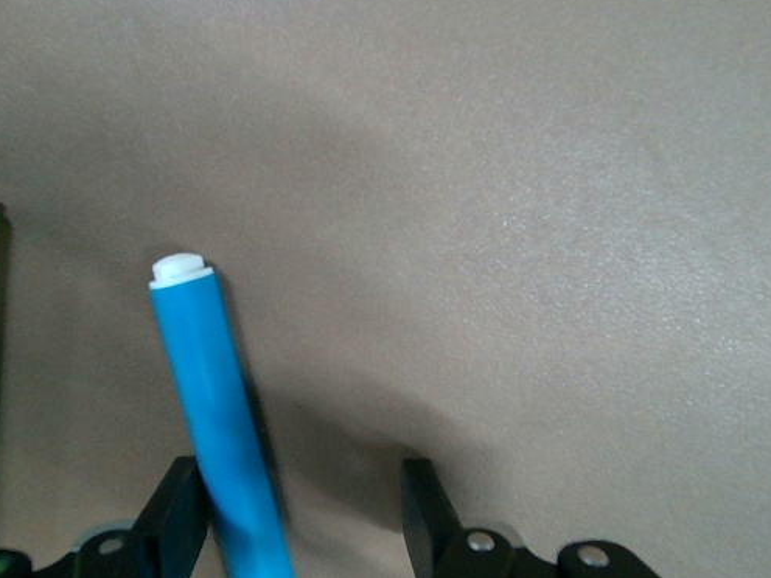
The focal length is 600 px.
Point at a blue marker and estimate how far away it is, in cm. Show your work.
Position in the image: (188, 305)
Edge pixels: (197, 456), (257, 440)
Size in the image = √((257 - 197)² + (456 - 440)²) = 62 px
Real size ≈ 1.4 cm
Distance from the camera = focal length × real size / size in the image = 600 × 1.4 / 62 = 13.5 cm
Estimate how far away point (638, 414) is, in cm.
14.5
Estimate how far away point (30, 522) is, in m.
0.15
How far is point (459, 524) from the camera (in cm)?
12.0
